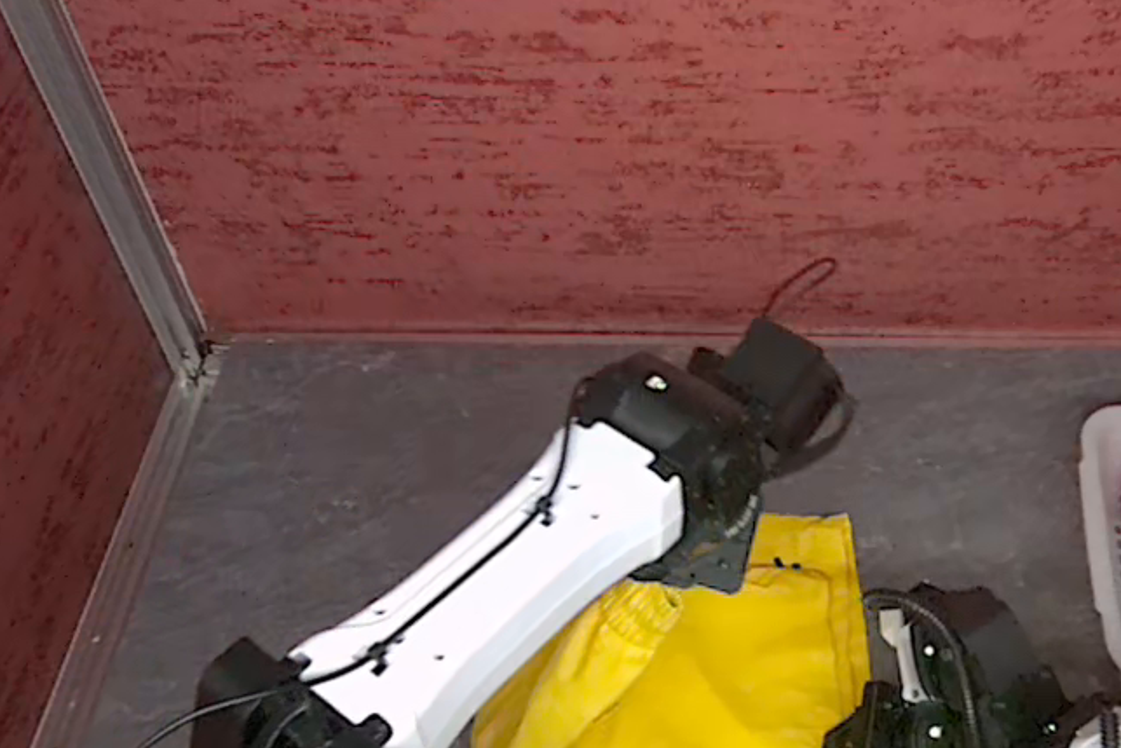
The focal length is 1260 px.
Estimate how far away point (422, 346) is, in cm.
123.4
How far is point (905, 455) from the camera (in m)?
1.156
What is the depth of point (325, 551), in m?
1.078
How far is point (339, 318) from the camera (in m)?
1.257
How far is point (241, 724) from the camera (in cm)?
48.7
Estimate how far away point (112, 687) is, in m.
1.017
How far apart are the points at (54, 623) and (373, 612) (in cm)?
67.8
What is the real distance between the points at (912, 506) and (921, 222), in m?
0.261
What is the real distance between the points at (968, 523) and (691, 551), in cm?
48.0
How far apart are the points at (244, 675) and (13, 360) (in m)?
0.636
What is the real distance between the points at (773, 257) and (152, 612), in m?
0.627
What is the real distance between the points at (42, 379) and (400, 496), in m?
0.297
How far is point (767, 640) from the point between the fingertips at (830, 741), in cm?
9.6
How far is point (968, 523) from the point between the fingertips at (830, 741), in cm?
25.5
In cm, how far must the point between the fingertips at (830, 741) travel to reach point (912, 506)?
25.8
